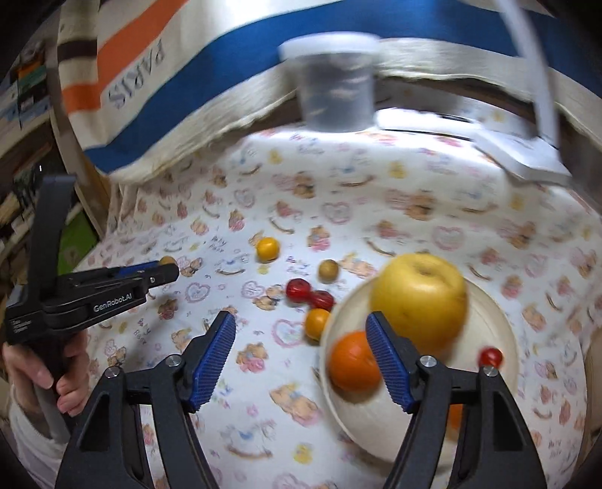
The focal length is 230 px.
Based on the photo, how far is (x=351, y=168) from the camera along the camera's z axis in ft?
0.71

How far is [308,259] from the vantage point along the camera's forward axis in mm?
289

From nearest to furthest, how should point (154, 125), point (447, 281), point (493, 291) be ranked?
1. point (447, 281)
2. point (493, 291)
3. point (154, 125)

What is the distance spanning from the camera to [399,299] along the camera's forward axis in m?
0.15

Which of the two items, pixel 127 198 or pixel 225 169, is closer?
pixel 225 169

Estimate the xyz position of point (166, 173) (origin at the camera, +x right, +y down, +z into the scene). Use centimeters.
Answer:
(-24.4, -14.5, 34.7)

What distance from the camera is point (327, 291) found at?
25.1 cm

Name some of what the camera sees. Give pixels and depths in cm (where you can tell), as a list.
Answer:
- large yellow pomelo-like fruit [418, 297]: 14.2 cm
- translucent lidded tub [335, 81]: 17.5 cm
- small red cherry tomato [491, 356]
- cream round plate [504, 339]
- orange mandarin [352, 361]: 14.9 cm

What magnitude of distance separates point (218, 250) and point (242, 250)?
3.9 cm

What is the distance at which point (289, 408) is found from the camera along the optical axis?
0.16m

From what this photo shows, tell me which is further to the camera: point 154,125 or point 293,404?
point 154,125

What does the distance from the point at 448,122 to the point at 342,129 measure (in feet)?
0.40

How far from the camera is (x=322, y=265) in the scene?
25.4cm

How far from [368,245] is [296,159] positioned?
132 millimetres

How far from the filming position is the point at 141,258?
330 mm

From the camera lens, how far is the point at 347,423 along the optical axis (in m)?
0.13

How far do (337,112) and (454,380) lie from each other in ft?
0.77

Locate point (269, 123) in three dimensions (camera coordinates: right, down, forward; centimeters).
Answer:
(-4.0, -16.3, 25.4)
